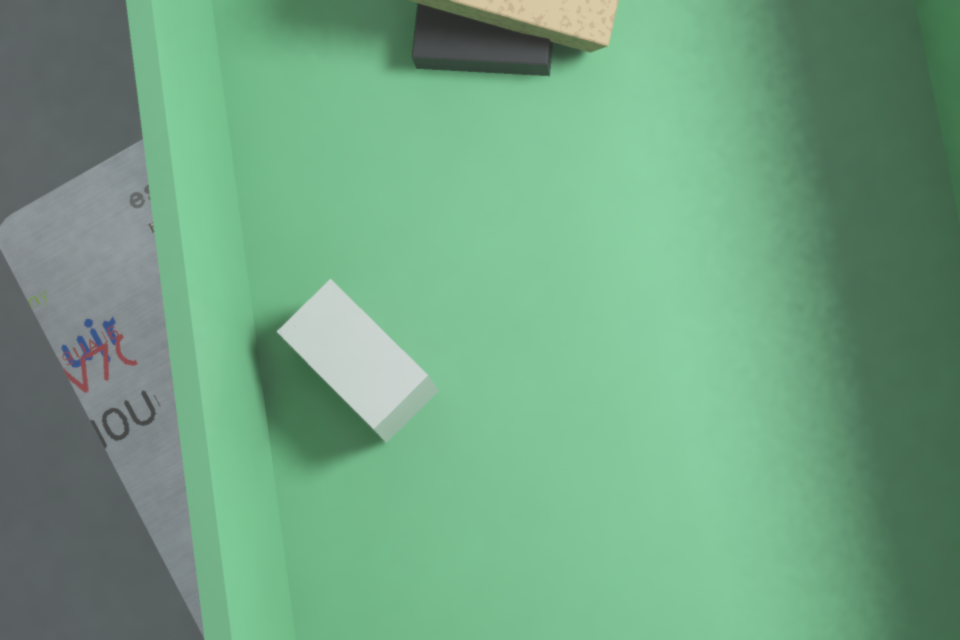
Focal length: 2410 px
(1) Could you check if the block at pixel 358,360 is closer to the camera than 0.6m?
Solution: no
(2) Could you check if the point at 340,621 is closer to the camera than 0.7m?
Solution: no
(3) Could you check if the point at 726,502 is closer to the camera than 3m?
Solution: yes
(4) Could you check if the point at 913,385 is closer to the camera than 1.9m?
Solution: yes
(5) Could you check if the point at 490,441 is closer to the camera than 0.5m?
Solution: no
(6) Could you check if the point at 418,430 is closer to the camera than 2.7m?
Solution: yes
